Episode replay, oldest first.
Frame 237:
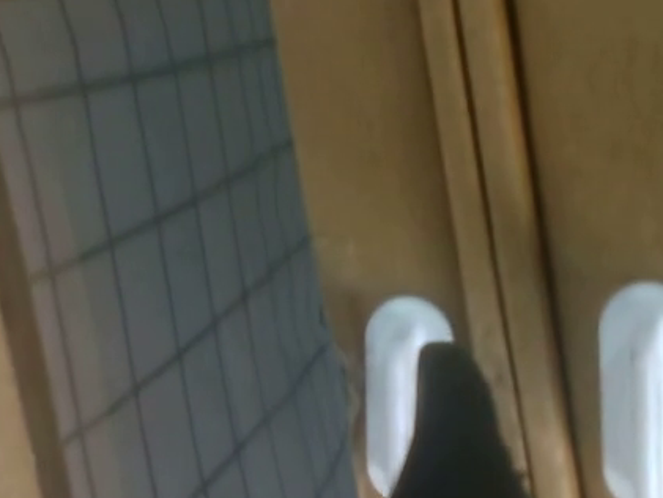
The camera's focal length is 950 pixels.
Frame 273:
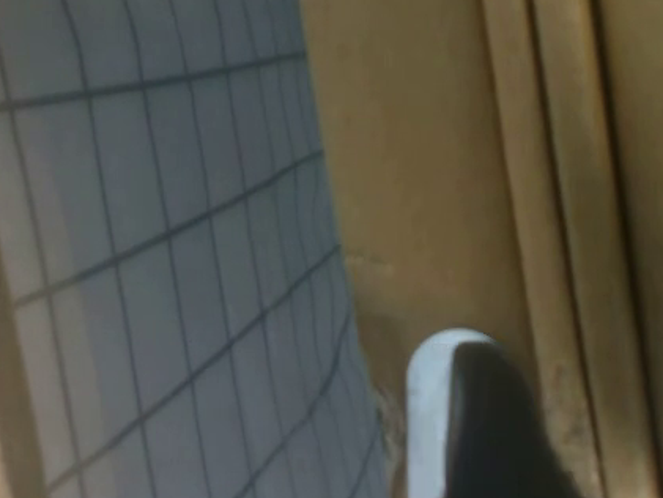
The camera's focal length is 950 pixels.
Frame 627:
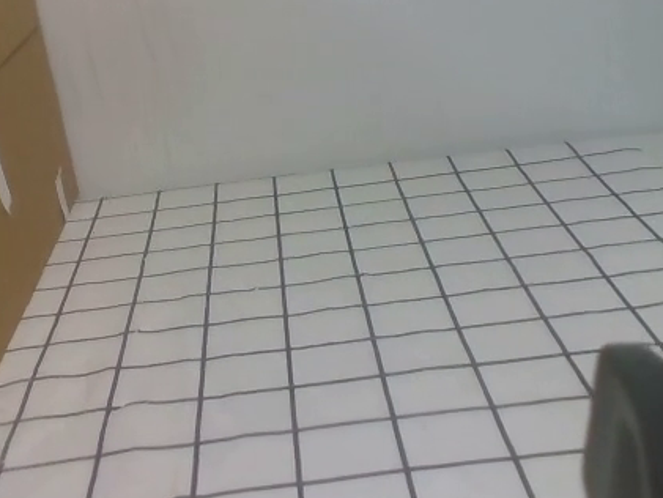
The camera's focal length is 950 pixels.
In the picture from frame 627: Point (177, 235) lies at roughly 68.4cm from the camera.
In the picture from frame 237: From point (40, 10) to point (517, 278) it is 11.2cm.
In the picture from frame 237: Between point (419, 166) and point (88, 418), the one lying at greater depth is point (88, 418).
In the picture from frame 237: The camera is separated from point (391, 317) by 17.4cm.
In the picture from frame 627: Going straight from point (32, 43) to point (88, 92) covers 6.9cm.
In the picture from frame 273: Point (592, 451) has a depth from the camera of 14.0cm.
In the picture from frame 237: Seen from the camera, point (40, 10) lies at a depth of 19.6cm.
